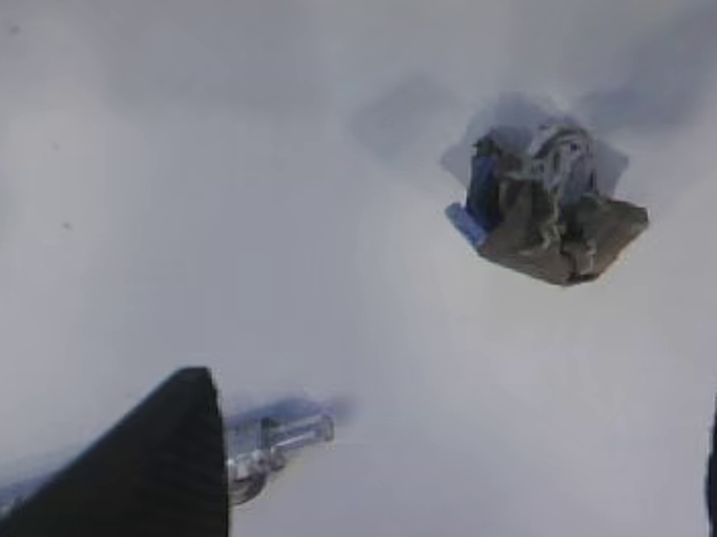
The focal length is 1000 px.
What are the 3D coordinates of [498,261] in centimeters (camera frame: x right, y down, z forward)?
(2.3, -0.1, 16.5)

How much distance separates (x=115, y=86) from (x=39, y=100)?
1.5cm

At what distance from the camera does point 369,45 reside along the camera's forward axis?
186mm

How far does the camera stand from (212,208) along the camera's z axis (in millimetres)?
199

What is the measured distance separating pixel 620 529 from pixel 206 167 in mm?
112

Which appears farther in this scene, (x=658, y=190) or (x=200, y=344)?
(x=200, y=344)

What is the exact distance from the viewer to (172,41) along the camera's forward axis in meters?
0.191

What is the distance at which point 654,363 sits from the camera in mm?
196

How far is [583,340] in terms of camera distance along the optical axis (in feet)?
0.646

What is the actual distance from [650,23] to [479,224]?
51 millimetres

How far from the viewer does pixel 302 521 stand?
0.712 ft

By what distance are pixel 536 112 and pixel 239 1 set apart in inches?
2.34

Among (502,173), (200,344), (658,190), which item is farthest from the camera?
(200,344)

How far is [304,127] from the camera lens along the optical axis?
0.192m

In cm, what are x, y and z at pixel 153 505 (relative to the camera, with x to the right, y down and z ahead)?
(-1.9, 2.2, 9.9)

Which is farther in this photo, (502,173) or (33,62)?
(33,62)

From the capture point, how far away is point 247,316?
0.672 feet

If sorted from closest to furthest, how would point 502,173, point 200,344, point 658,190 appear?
point 502,173 → point 658,190 → point 200,344

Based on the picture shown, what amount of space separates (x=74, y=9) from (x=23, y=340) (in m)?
0.068

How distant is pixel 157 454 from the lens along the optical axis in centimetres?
10.0

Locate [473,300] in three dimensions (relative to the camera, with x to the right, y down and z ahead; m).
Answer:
(0.023, 0.006, 0.197)

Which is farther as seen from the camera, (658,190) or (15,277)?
(15,277)

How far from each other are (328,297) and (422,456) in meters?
0.039
